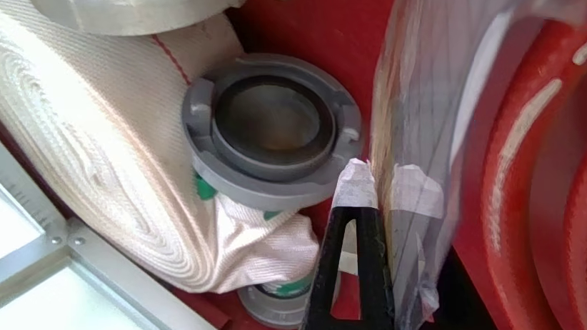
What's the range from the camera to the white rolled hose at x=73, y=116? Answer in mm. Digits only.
304

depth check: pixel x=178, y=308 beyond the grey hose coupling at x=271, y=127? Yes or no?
yes

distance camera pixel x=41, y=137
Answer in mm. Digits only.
376

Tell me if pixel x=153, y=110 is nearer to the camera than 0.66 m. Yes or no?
yes

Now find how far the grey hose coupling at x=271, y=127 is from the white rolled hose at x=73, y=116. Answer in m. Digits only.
0.124

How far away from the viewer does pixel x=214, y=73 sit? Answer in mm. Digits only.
288

